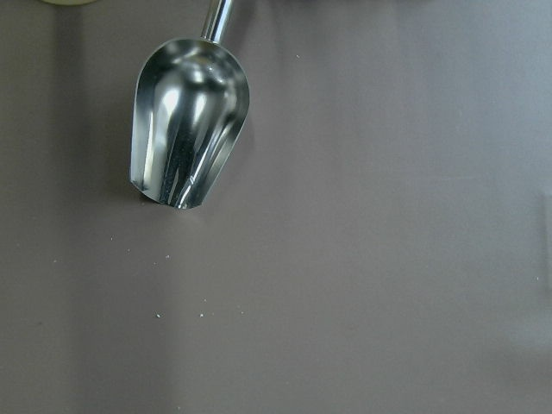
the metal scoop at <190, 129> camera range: 356 millimetres.
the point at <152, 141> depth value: 350 millimetres.
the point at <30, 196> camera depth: 368 millimetres.
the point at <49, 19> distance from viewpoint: 374 millimetres.
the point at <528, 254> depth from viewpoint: 399 millimetres.
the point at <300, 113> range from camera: 388 millimetres.
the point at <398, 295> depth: 389 millimetres.
